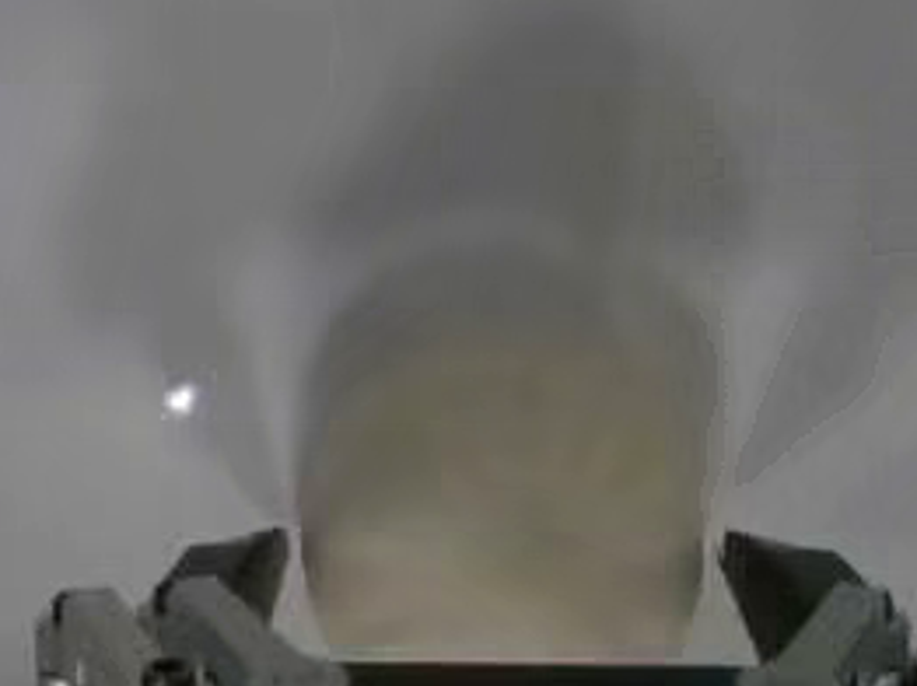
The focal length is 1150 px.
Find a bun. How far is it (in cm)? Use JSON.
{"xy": [512, 425], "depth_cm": 24.2}
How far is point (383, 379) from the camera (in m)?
0.236
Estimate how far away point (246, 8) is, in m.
0.225
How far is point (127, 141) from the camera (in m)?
0.226
